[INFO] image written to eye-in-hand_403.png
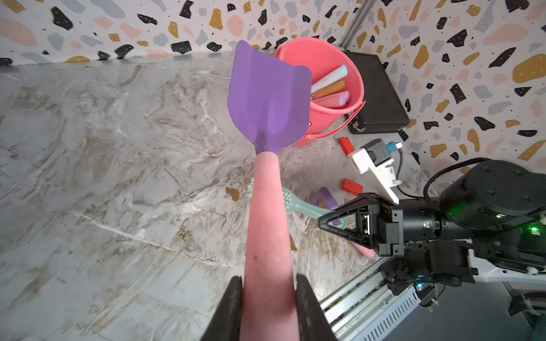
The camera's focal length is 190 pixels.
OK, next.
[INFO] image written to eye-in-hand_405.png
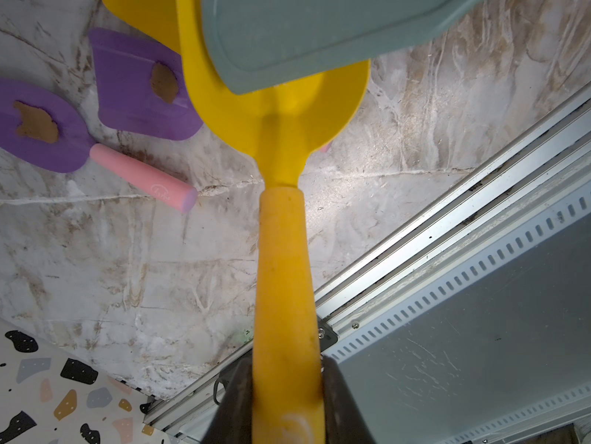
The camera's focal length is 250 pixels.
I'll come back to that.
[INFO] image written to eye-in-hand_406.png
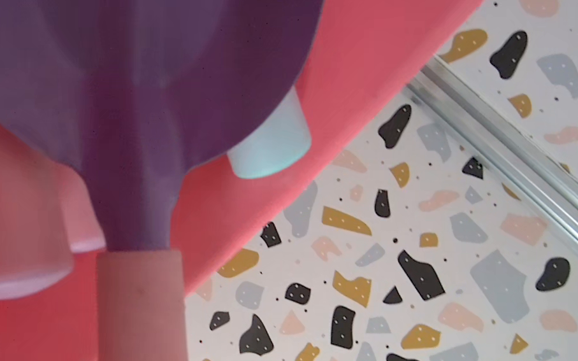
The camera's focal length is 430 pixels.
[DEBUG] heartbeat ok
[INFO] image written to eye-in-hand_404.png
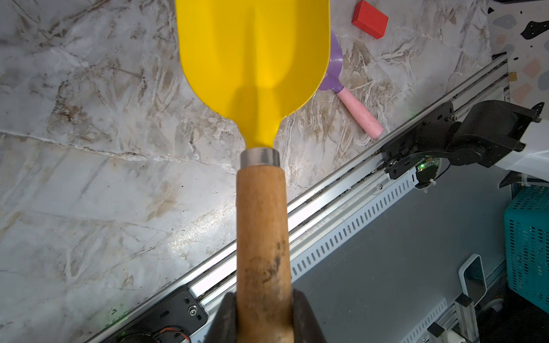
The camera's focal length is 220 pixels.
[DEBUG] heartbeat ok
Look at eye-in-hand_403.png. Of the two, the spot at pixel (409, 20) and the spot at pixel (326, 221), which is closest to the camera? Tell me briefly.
The spot at pixel (326, 221) is nearer.
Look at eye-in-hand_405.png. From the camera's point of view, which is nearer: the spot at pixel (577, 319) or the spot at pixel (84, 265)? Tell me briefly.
the spot at pixel (84, 265)
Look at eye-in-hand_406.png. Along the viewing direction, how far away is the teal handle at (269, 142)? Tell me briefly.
It's roughly 130 mm from the lens.
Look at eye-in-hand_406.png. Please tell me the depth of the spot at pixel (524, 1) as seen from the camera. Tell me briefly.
Maybe 470 mm.
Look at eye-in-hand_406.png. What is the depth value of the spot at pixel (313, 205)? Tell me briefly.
Looks like 524 mm.
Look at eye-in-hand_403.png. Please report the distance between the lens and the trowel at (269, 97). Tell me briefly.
That's 154 mm.
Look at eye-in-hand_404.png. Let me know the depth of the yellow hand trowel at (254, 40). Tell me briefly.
Roughly 109 mm from the viewpoint.
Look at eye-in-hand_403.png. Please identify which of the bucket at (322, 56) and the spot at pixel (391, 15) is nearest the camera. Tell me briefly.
The bucket at (322, 56), I think.
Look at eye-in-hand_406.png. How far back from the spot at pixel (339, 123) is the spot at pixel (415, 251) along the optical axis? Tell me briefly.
It's 379 mm farther away.
